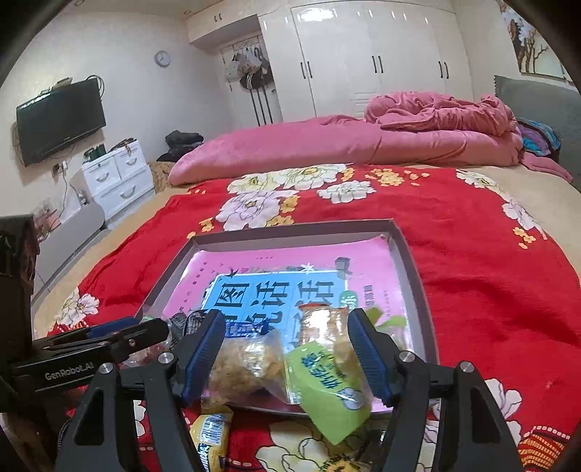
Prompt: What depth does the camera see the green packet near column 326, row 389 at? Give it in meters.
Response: 0.123

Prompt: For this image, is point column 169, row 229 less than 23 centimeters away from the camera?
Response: no

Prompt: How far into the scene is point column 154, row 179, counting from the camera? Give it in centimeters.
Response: 145.5

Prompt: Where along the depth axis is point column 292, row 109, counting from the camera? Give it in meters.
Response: 2.207

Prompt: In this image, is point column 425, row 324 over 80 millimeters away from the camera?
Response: yes

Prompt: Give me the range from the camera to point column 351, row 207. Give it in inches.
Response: 13.4

